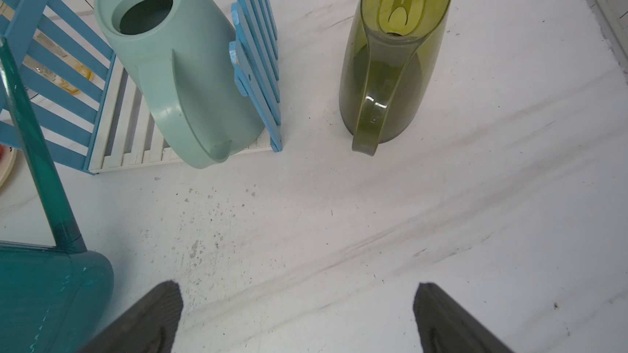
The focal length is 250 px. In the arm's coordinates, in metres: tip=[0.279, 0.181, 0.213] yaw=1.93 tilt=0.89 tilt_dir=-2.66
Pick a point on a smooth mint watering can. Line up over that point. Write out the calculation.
Smooth mint watering can: at (167, 29)
Spot straight below the gripper: (328, 281)
Gap right in the image ≈ -0.108 m
Gap up in the image ≈ 0.168 m
Image right, in the arm's axes = (cos(yaw), sin(yaw)) = (cos(1.93), sin(1.93)) = (-0.352, 0.936)
Image up, in the arm's axes = (-sin(yaw), cos(yaw)) = (-0.936, -0.352)
Move = gap right × image right + gap up × image up = -0.108 × (-0.352, 0.936) + 0.168 × (-0.936, -0.352) = (-0.119, -0.160) m
Goal = tip + move = (0.279, 0.181) + (-0.119, -0.160) = (0.160, 0.021) m
Distance to move = √((-0.119)² + (-0.160)²) = 0.199 m
Lined up already (within 0.02 m)? 0.199 ≥ 0.02, so no
